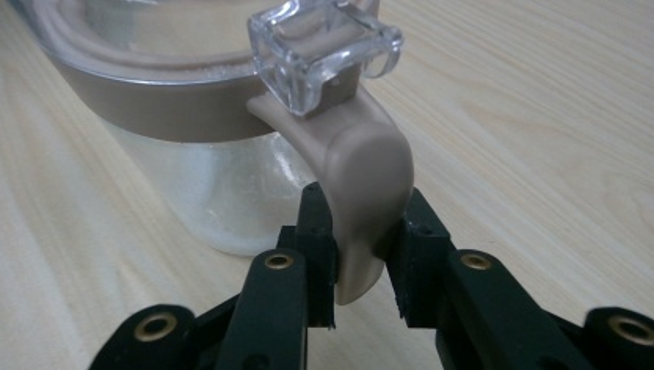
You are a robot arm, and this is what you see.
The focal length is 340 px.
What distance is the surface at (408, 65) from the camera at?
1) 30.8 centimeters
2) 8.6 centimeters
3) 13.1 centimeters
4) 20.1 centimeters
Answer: 4
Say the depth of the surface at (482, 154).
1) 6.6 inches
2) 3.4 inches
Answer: 1
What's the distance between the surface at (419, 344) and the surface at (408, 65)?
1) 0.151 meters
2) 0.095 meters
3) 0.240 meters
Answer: 1
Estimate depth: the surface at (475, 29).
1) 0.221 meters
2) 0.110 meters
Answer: 1
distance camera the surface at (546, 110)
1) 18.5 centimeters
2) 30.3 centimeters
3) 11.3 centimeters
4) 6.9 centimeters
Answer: 1
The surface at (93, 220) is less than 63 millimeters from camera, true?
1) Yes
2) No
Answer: 2
